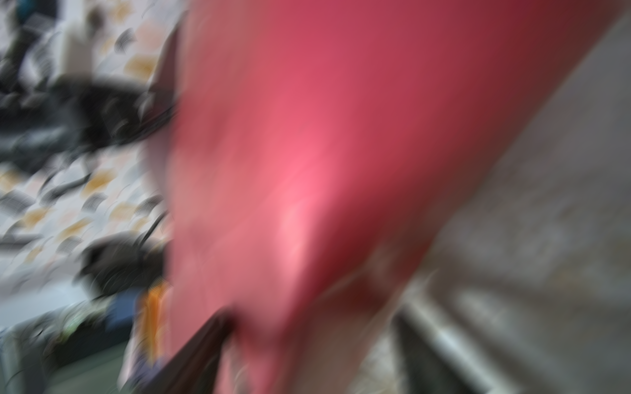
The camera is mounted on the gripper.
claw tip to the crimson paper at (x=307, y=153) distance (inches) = 2.9
